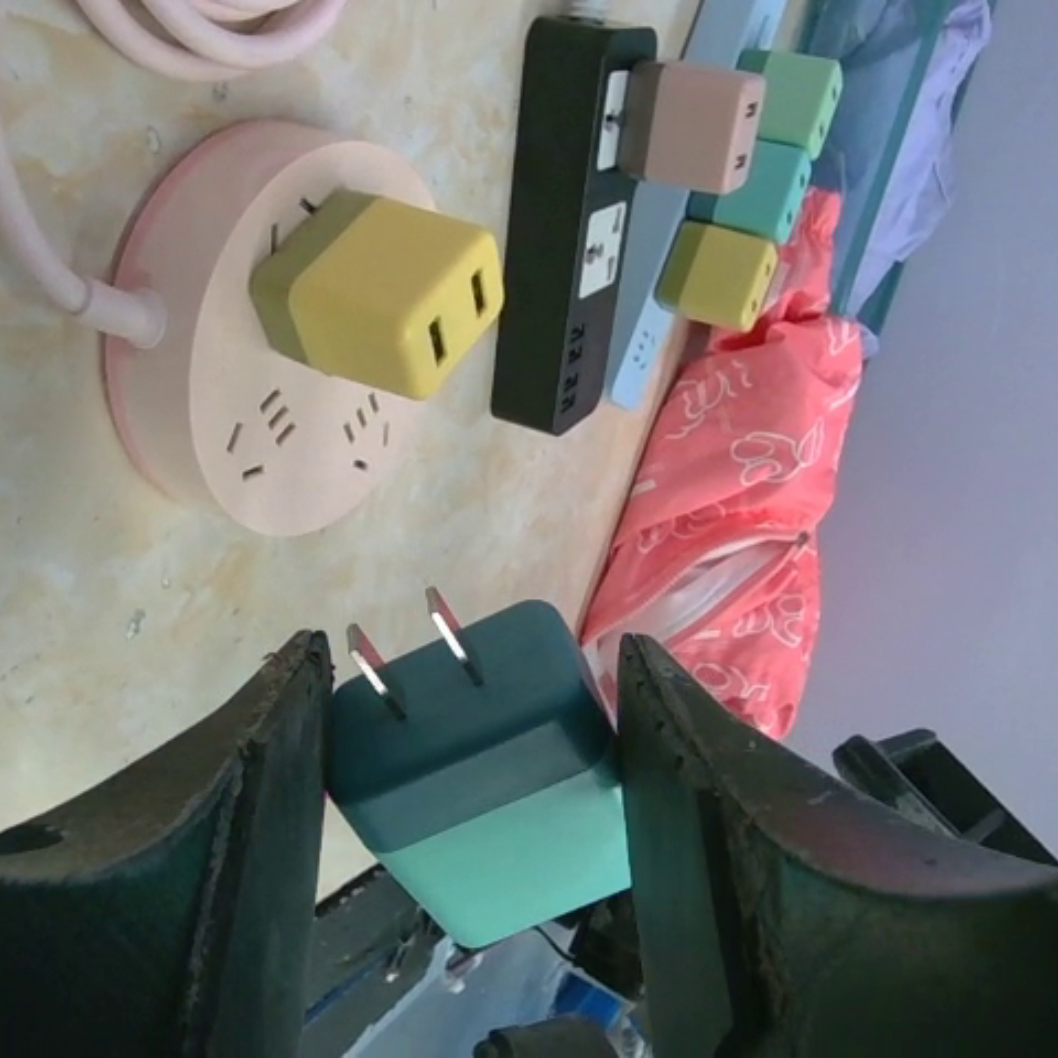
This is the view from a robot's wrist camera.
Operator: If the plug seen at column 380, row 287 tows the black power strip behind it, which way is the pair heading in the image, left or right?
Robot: left
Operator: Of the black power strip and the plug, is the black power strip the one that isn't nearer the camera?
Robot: yes
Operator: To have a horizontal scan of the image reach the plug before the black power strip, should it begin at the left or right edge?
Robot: left
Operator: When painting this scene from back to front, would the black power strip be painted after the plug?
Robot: no
